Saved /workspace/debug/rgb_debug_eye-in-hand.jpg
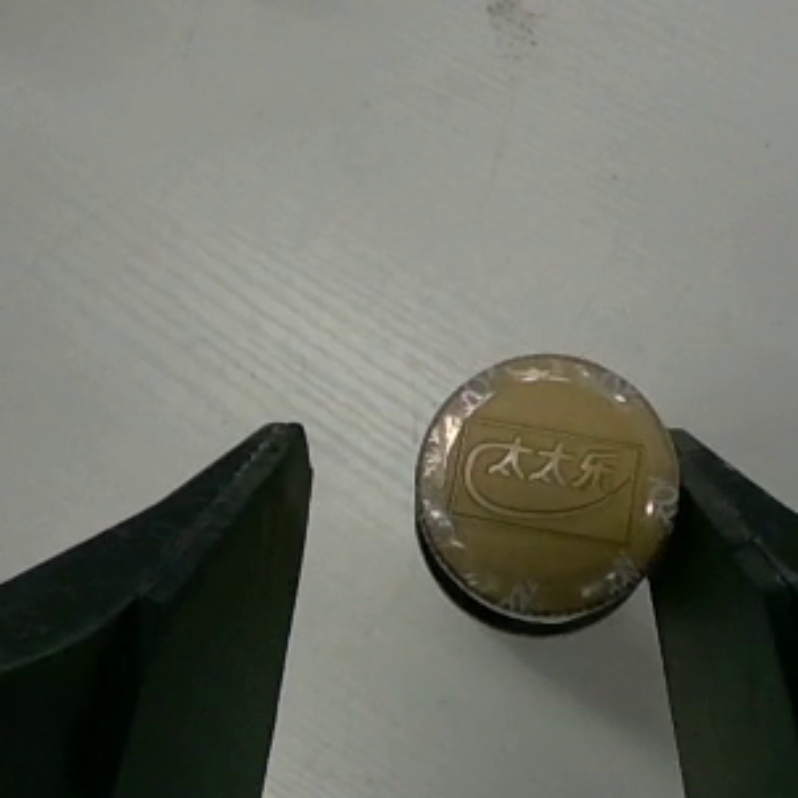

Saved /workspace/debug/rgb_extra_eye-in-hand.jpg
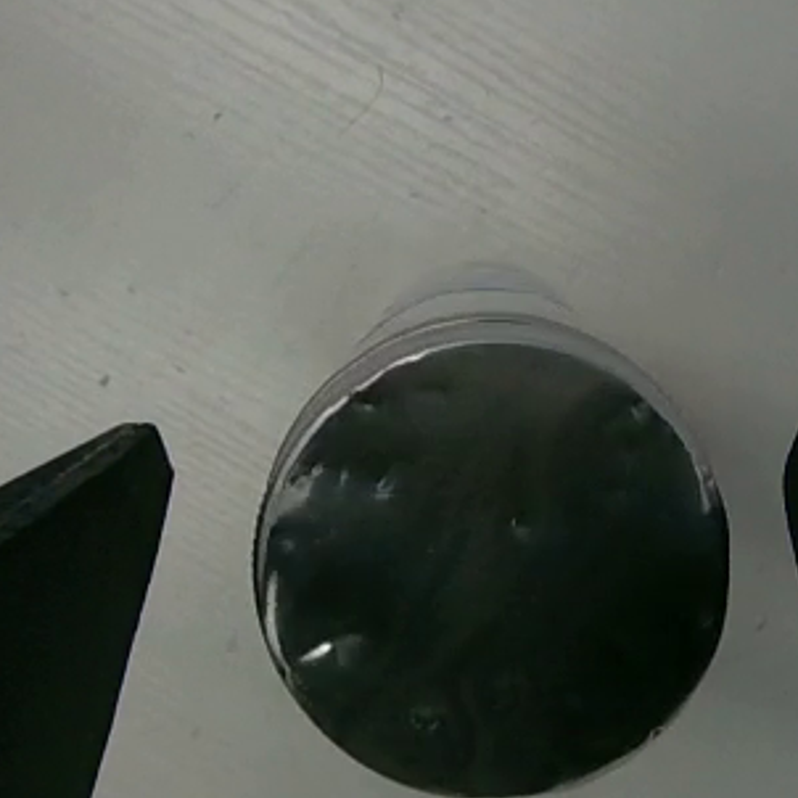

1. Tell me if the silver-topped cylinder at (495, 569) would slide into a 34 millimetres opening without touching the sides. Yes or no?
No
